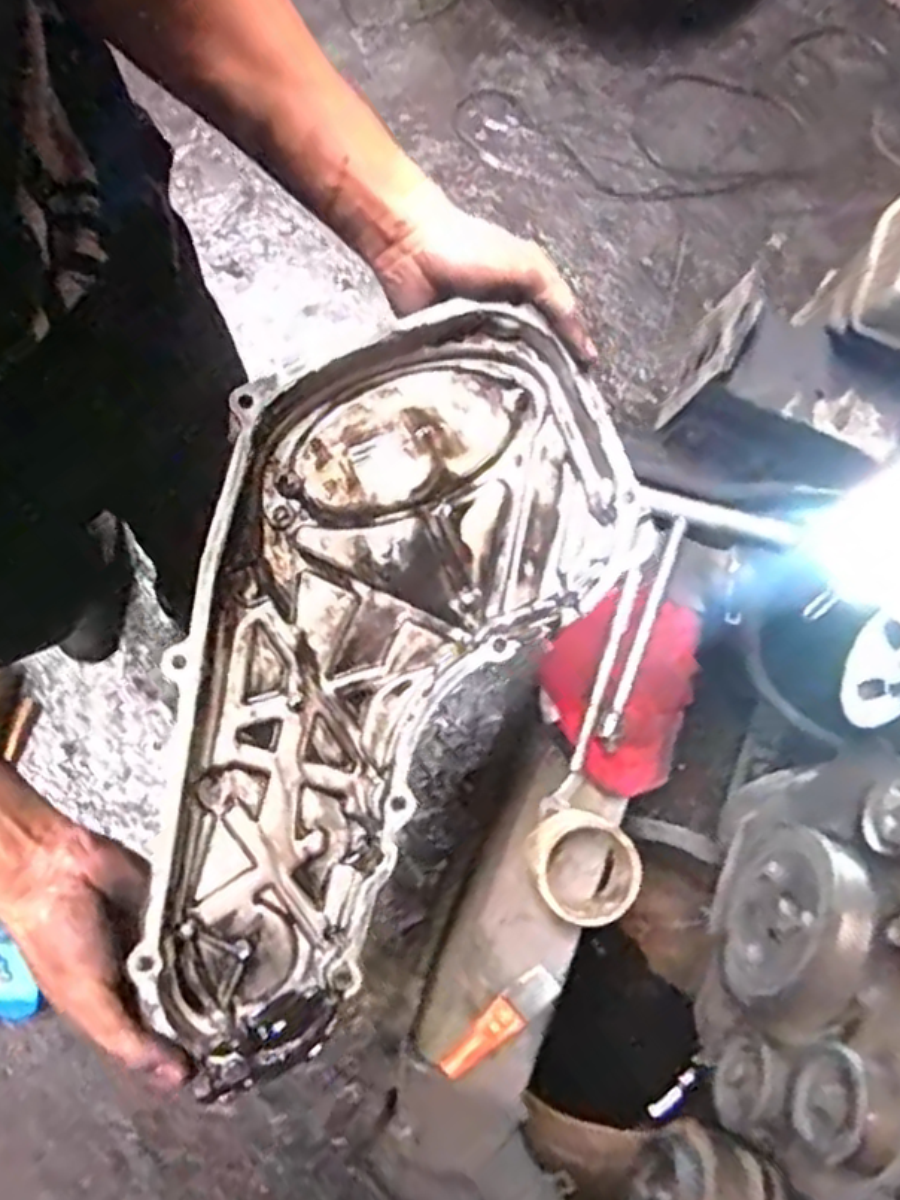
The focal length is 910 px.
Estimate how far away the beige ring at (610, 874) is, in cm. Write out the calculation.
Edge pixels: (584, 809), (584, 928)
True size across the line of sight ≈ 10.8 cm
Size in pixels = 928 − 809 = 119 px
Distance = focal length × true size ÷ size in pixels = 910 × 10.8 ÷ 119 = 82.6 cm
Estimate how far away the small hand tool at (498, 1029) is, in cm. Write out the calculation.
Edge pixels: (443, 1073), (552, 974)
True size across the line of sight ≈ 13.3 cm
Size in pixels = √((552 − 443)² + (1073 − 974)²) = 147 px
Distance = focal length × true size ÷ size in pixels = 910 × 13.3 ÷ 147 = 82.3 cm
